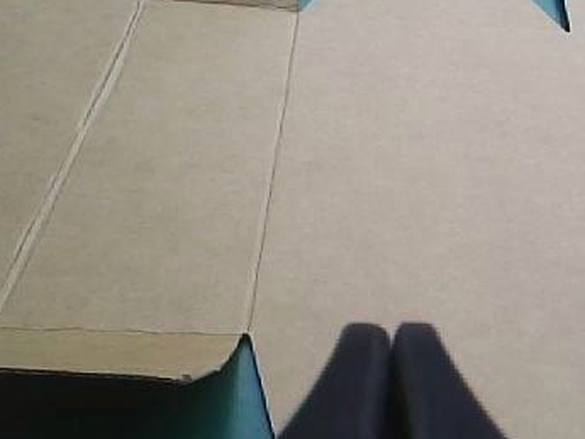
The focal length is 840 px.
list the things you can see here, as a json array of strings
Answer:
["brown cardboard", "dark gripper fingers", "teal surface"]
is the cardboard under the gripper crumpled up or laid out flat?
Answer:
it's laid out mostly flat, with some crease lines.
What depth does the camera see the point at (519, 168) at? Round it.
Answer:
The distance from the camera to the point at (519, 168) is 16 inches.
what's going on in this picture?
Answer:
a dark two-fingered gripper is over a flat piece of creased brown cardboard, with bits of teal showing around its edges.
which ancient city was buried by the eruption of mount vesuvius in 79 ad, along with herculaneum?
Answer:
pompeii
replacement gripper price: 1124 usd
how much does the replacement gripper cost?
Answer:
the replacement gripper costs 1124 usd.
